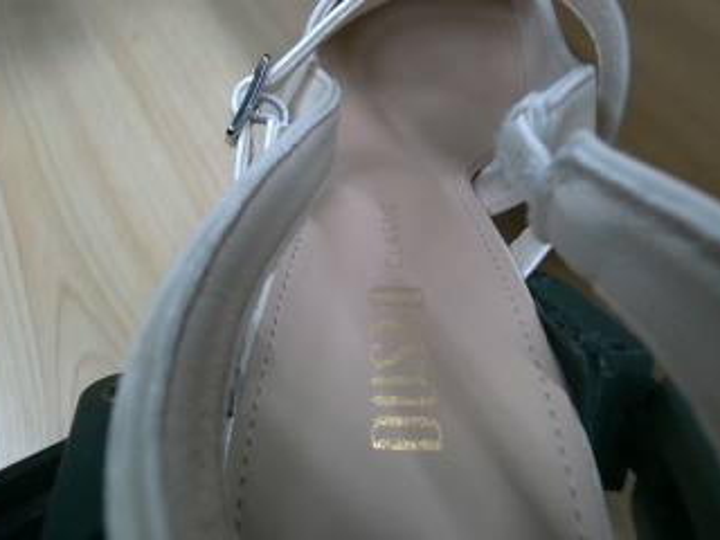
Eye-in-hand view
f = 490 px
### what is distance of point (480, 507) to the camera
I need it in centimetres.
roughly 6 centimetres

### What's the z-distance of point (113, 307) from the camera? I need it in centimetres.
roughly 17 centimetres

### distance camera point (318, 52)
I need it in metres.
roughly 0.17 metres

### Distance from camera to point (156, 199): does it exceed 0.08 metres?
yes

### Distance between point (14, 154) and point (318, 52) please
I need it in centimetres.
roughly 14 centimetres

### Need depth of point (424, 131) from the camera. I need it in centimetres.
roughly 15 centimetres

